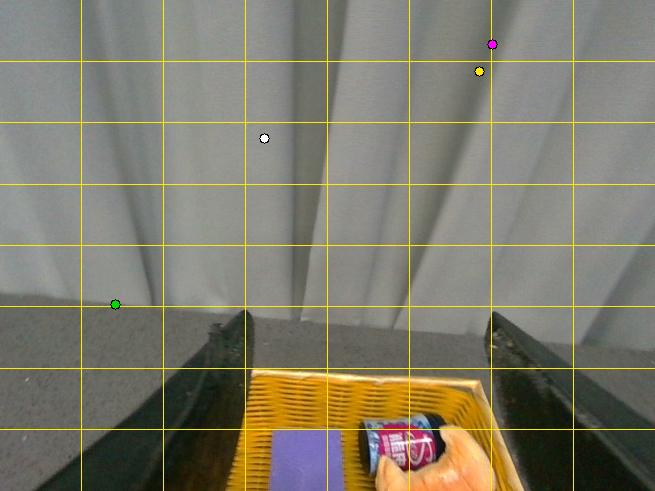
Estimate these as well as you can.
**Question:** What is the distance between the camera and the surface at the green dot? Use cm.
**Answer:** 54 centimeters from the camera.

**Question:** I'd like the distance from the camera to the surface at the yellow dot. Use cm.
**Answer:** Its depth is about 35 centimeters.

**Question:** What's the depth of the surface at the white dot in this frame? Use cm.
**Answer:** Roughly 39 centimeters from the viewpoint.

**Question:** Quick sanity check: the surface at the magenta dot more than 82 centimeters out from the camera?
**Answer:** No.

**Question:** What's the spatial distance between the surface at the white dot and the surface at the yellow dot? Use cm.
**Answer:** Around 20 centimeters.

